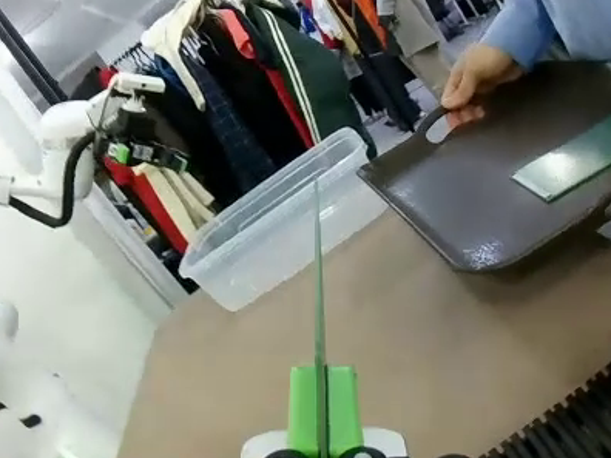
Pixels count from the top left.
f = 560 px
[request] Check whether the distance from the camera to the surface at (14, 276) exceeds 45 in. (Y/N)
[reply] Y
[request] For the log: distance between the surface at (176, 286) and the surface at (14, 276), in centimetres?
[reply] 74.1 cm
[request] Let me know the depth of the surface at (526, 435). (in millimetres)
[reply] 306 mm
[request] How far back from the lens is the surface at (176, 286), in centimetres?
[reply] 239.4 cm
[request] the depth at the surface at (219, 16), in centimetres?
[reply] 183.8 cm
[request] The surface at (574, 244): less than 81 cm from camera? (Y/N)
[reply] Y
